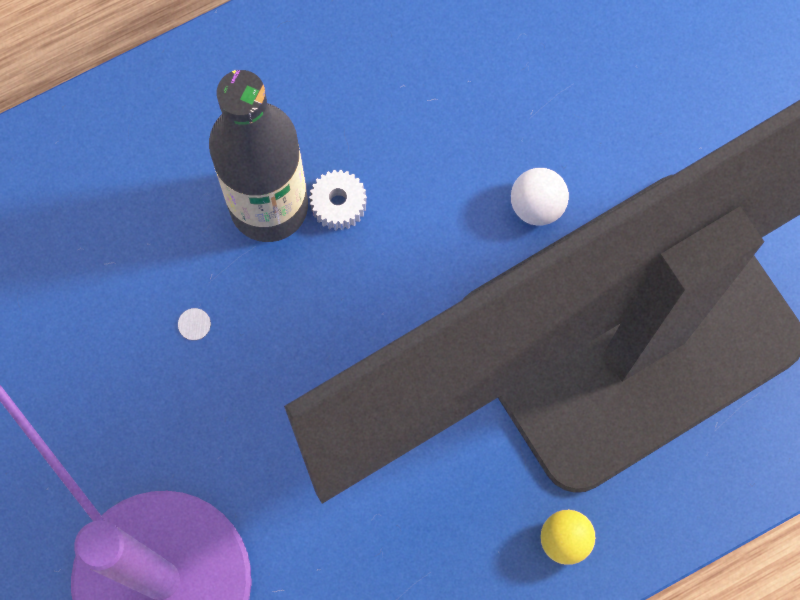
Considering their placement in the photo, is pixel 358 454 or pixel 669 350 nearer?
pixel 358 454

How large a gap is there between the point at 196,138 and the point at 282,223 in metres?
0.112

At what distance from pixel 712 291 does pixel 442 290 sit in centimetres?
26.4

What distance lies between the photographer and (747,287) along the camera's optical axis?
1.219 m

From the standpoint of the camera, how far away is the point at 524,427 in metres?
1.193

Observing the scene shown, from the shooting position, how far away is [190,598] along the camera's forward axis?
115.9cm

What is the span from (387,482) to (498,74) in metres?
0.327

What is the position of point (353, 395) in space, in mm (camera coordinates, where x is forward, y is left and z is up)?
(812, 23, -47)

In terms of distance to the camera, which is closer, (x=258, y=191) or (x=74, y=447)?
(x=258, y=191)

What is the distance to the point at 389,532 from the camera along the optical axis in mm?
1184

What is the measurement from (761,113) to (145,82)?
1.555 feet

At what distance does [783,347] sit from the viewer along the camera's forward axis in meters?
1.208

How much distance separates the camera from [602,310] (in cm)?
102.5

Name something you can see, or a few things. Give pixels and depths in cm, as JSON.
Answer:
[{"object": "bottle", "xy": [257, 160], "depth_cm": 108.2}]

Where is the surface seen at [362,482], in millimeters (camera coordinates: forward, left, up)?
(1193, 27, -132)

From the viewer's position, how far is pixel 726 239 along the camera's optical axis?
3.107 ft

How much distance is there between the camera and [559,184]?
1.209 metres

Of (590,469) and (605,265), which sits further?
(590,469)
